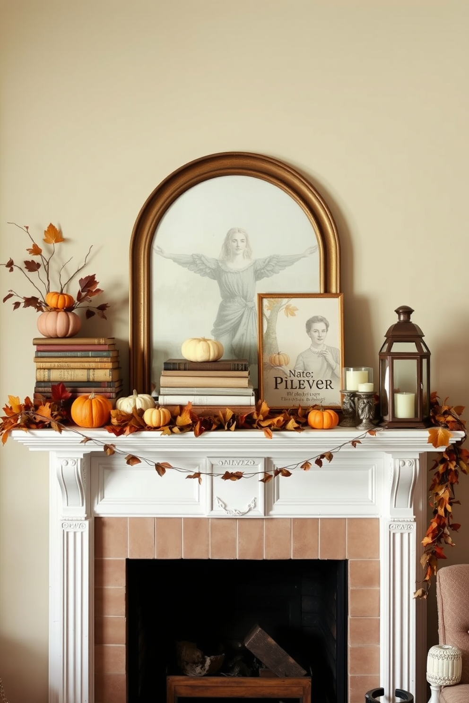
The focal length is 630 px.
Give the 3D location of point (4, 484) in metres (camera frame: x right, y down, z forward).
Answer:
(-0.86, 0.50, 2.34)

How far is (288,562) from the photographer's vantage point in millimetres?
2381

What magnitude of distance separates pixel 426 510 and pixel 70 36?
7.12 ft

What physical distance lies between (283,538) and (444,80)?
1757 mm

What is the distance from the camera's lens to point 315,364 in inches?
88.4

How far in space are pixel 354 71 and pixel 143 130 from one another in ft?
2.63

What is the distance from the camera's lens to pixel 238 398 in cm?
207

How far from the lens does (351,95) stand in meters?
2.30

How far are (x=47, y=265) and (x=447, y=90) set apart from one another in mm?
1607

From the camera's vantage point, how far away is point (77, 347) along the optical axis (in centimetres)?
214

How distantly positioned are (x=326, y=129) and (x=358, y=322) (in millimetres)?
719

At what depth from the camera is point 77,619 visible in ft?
7.14

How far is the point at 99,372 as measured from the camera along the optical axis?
7.00 feet

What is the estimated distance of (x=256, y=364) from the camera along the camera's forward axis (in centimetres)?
229

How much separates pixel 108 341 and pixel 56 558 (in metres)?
0.79

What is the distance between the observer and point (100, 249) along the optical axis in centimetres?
232

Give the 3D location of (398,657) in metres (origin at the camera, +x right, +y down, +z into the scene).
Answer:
(0.57, 1.06, 2.17)

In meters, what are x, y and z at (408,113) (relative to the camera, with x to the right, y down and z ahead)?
(0.64, -0.87, 2.30)
